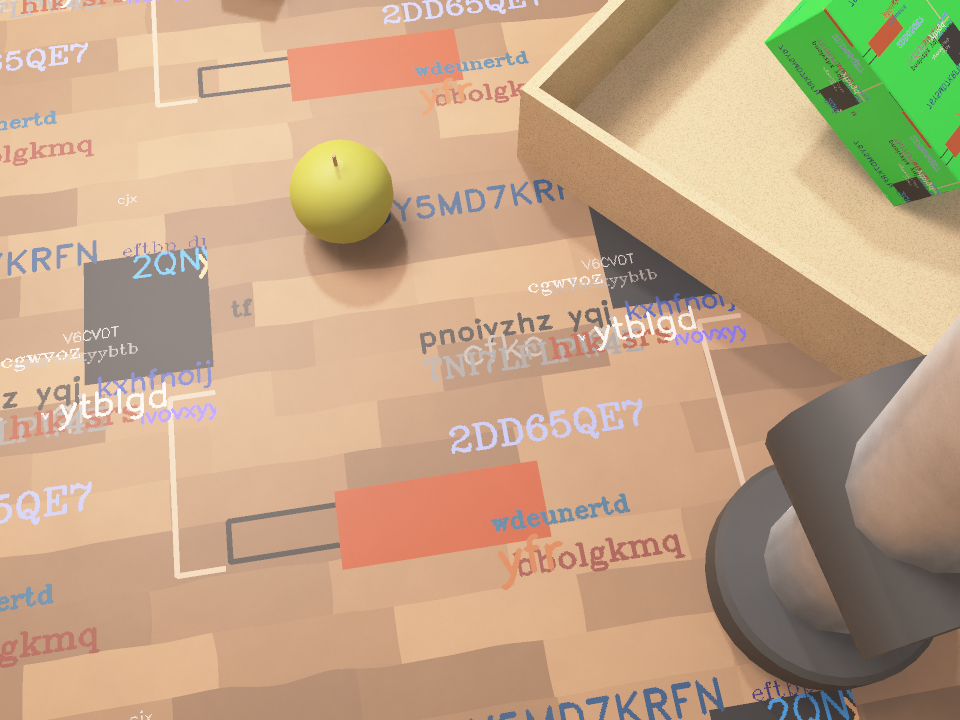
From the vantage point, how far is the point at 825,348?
64.5 centimetres

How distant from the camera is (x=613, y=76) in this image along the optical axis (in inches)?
29.56

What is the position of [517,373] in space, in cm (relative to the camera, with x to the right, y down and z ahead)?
(2.4, 0.9, 65.8)

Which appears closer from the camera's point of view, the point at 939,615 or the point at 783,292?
the point at 939,615

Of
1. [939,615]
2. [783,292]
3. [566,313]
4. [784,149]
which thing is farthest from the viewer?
[784,149]

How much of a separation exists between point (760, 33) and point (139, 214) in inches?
18.75

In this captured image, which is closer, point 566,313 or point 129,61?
point 566,313

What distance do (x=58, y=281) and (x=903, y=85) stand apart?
1.854ft

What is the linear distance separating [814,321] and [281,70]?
1.389 ft

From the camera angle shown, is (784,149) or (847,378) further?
(784,149)

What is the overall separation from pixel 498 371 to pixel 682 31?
1.025ft

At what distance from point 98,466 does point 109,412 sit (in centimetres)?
3.6

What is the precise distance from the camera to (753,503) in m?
0.588

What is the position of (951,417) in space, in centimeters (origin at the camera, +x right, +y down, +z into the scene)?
(14.5, 1.8, 31.2)

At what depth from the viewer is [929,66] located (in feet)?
2.120

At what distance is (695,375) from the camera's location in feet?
2.159

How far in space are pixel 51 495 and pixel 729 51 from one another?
56.7 centimetres

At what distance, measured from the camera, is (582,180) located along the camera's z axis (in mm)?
690

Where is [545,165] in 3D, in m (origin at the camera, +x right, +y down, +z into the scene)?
(0.046, -0.136, 0.708)

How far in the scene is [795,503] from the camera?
477 millimetres

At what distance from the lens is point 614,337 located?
669mm

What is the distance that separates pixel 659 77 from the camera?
751 millimetres

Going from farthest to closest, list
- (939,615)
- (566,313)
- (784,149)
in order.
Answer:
(784,149), (566,313), (939,615)
